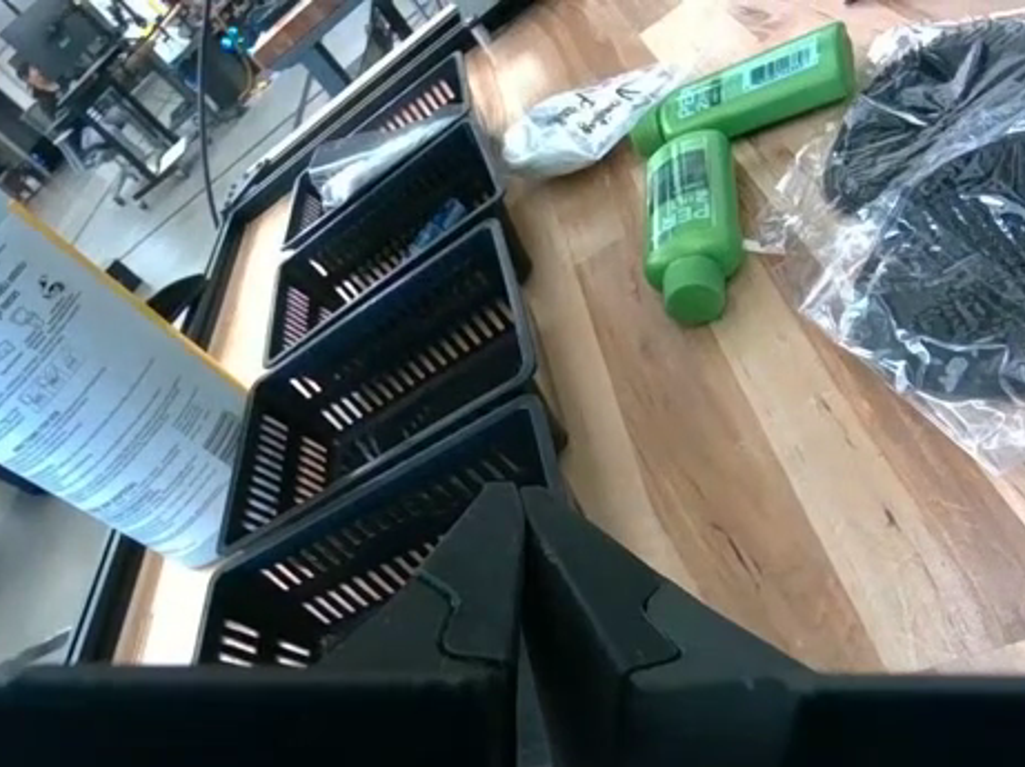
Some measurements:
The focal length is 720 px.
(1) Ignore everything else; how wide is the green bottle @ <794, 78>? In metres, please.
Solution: 0.030m
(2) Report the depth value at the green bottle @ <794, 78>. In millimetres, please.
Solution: 306mm
